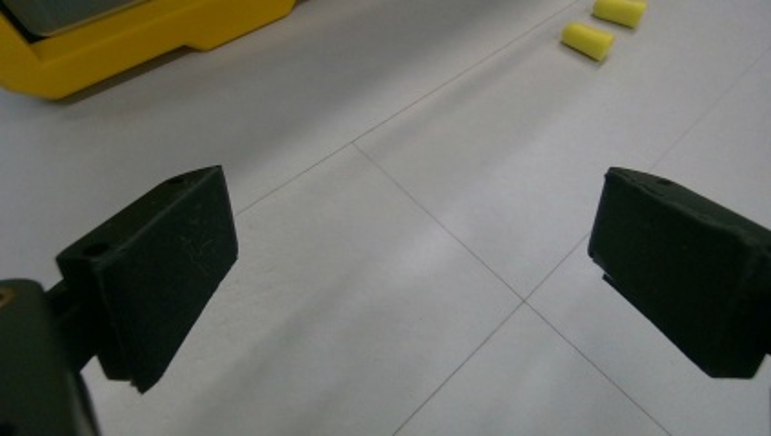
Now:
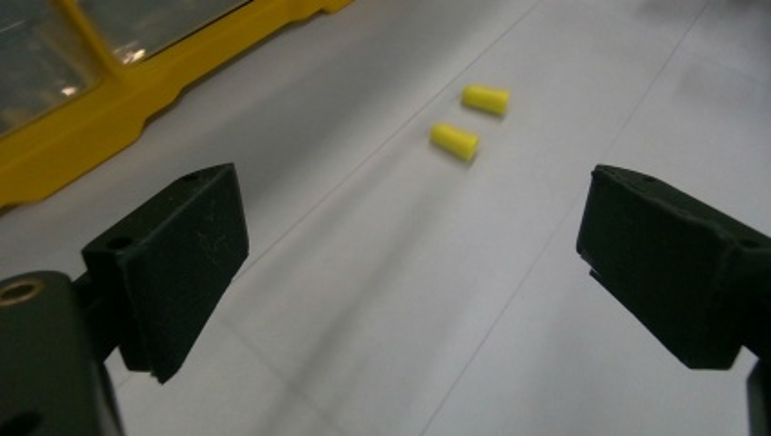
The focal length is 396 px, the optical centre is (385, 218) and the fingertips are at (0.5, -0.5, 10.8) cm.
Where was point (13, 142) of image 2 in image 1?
out of view
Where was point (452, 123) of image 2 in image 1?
[585, 24]
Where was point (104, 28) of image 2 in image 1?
out of view
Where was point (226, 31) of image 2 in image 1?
out of view
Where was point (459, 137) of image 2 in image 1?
[593, 34]
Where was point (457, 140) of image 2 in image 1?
[591, 38]
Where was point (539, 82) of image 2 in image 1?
[673, 5]
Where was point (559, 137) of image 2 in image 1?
[694, 52]
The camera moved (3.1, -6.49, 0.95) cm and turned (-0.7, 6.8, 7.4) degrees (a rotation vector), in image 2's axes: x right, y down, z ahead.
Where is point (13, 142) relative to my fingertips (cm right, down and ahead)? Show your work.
In image 1: out of view, so can't triangulate
Depth ≈ 16.2 cm
Right of the camera ≈ -15.4 cm
Down from the camera ≈ -3.1 cm
Offset = (right, down, depth) − fingertips = (-15.4, -3.1, 16.2) − (0.5, -0.5, 10.8) = (-15.9, -2.6, 5.4) cm
Would the fingertips close on that exact spot? no
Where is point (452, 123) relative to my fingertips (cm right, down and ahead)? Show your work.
In image 1: (585, 24)
Lens distortion: small
Without the rotation = (585, 24) rotated by (0.7, -6.8, -7.4) degrees = (505, 7)
Shift in y = 7 − 123 = -116 px
Pixels from centre = 7 − 218 = -211 px
Depth = (focal length × move down − pixels from centre × move ahead) / shift = (396 × (-6.49) − (-211) × 0.95) / (-116) = (-2570.04 − (-200.45)) / (-116) = -2369.59 / (-116) = 20.4 cm
Right of the camera = (x − centre x) × depth / focal length = (452 − 385) × 20.4 / 396 = 3.5 cm
Down from the camera = (y − centre y) × depth / focal length = (123 − 218) × 20.4 / 396 = -4.9 cm
Offset = (right, down, depth) − fingertips = (3.5, -4.9, 20.4) − (0.5, -0.5, 10.8) = (3.0, -4.4, 9.6) cm
Would the fingertips close on that exact spot? no
